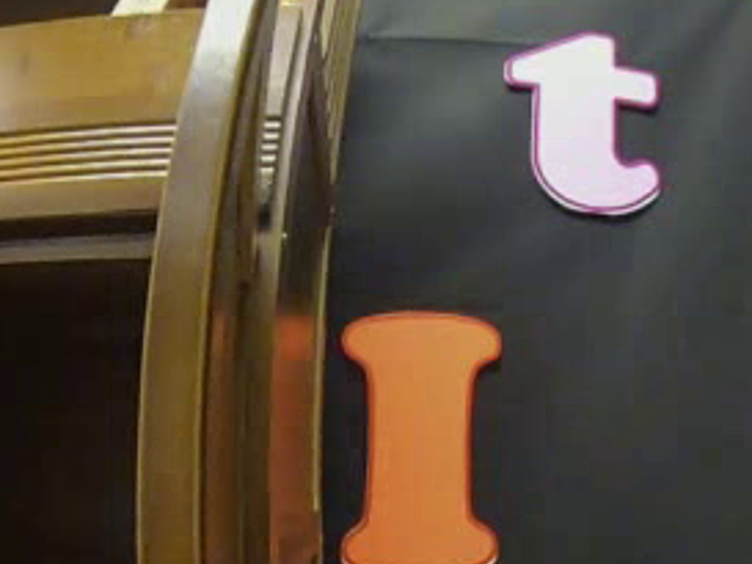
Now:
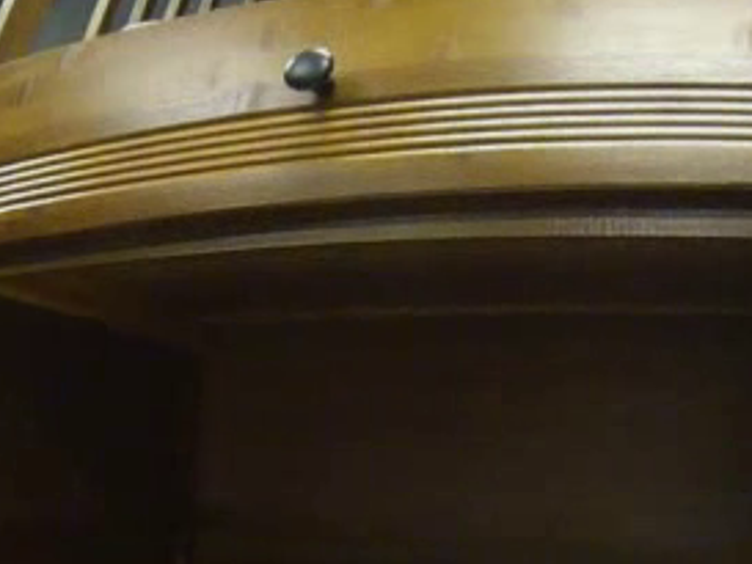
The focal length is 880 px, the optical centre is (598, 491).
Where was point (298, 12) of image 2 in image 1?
out of view
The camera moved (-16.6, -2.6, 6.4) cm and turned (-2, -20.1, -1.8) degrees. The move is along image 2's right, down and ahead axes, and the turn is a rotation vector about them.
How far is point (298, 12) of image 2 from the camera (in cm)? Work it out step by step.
Match in image 1: out of view, so can't triangulate
Depth by eye ~ 40.6 cm
